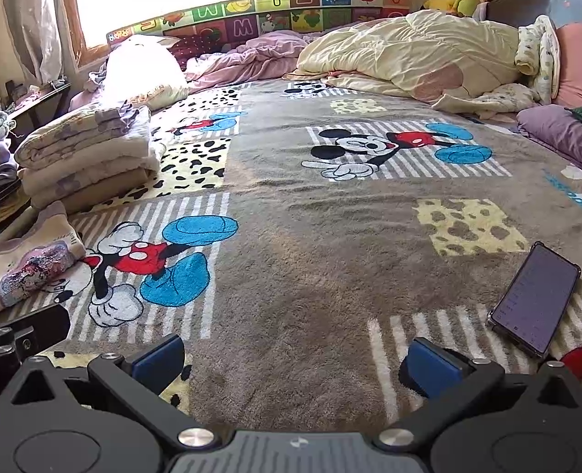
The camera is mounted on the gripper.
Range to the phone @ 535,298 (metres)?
0.30 metres
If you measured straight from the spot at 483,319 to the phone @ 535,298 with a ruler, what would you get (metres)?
0.07 metres
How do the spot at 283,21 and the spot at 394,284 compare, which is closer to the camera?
the spot at 394,284
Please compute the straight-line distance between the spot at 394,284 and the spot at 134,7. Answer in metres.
2.08 metres
